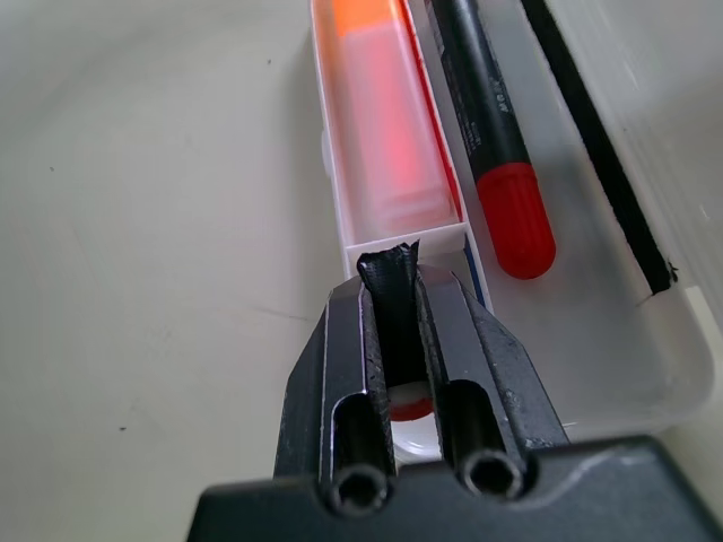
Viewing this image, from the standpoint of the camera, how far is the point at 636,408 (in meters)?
0.12

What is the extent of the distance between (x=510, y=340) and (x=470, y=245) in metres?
0.06

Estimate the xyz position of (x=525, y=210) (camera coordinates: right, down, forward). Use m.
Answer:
(0.047, -0.017, 0.123)

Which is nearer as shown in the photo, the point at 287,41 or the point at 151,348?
the point at 151,348

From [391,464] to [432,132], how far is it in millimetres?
107

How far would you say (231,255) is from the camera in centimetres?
15.0

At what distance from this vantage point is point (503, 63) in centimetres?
15.7

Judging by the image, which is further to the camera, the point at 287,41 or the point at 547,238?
the point at 287,41

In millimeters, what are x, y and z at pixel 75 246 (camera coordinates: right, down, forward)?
(-101, -9, 160)

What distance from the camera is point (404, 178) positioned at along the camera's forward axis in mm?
137

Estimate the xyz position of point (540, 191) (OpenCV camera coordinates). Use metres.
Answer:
(0.059, -0.025, 0.141)

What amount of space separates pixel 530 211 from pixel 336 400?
0.281 ft

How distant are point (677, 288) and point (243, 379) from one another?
4.92 inches

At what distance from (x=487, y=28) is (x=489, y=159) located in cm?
6.7

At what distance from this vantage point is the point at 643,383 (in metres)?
0.12

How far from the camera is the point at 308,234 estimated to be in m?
0.15

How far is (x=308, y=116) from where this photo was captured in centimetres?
16.8

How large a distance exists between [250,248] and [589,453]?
12.2cm

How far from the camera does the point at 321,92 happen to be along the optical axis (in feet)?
0.49

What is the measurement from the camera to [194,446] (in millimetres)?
129
